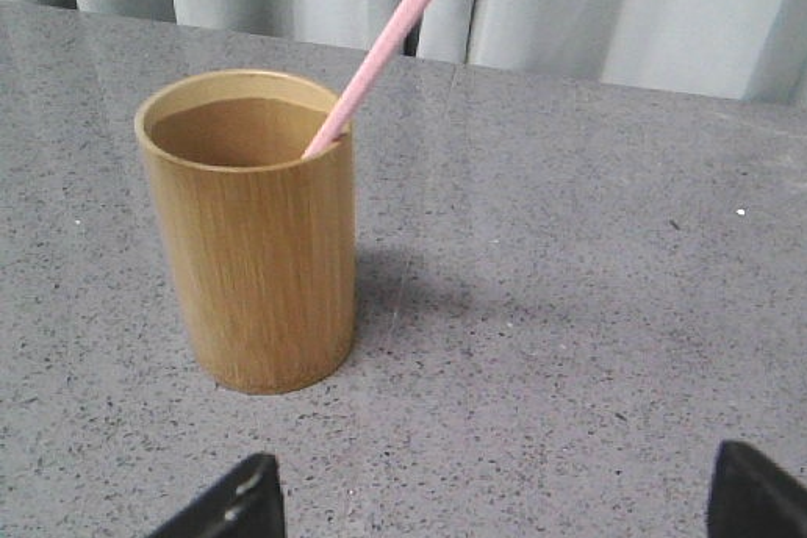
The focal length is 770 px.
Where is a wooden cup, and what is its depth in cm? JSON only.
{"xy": [255, 218], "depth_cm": 29.6}
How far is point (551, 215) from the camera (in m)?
0.504
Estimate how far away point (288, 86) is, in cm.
33.4
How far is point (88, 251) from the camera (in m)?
0.430
